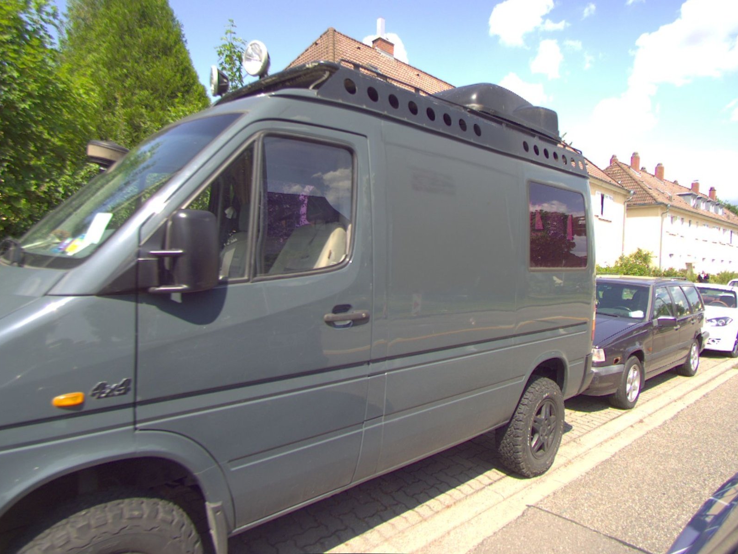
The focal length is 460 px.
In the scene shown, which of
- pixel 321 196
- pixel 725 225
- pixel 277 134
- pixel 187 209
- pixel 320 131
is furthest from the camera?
pixel 725 225

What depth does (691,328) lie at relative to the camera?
6663 mm

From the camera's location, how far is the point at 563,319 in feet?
11.7

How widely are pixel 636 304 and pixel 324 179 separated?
6.38 meters

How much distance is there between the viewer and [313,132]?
188 centimetres

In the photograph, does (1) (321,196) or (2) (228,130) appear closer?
(2) (228,130)

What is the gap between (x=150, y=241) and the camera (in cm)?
157

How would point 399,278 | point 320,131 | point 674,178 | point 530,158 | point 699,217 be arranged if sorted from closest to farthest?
point 320,131, point 399,278, point 530,158, point 699,217, point 674,178

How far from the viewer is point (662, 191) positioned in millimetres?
36659

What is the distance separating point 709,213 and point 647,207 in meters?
9.13

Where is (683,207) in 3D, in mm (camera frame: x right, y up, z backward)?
(24537, 5212, -36424)

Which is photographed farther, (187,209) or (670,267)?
(670,267)

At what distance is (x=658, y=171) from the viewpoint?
43057 millimetres

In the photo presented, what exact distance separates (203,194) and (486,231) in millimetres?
2488

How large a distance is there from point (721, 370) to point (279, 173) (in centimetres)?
863

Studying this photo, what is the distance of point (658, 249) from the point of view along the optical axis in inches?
1359

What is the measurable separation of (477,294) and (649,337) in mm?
3833

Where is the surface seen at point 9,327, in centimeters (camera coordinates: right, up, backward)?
(-109, -15, -136)

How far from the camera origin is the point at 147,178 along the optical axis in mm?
3032

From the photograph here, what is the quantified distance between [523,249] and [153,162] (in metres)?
2.58

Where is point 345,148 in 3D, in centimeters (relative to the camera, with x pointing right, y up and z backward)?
(-12, 60, -220)

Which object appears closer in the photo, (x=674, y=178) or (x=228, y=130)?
(x=228, y=130)

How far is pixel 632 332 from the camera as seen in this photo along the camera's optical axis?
5240 mm
